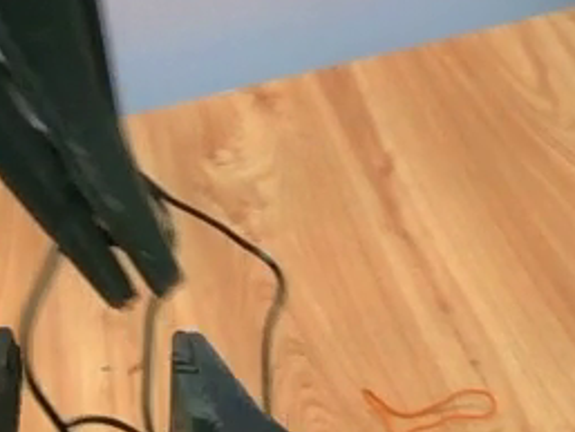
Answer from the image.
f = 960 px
the surface at (323,368) camera range = 49.0 cm
far object the surface at (193,191) vs the surface at (479,397) = the surface at (193,191)
viewer distance to the surface at (68,383) = 49.4 cm
depth reading for the surface at (392,90) = 64.7 cm
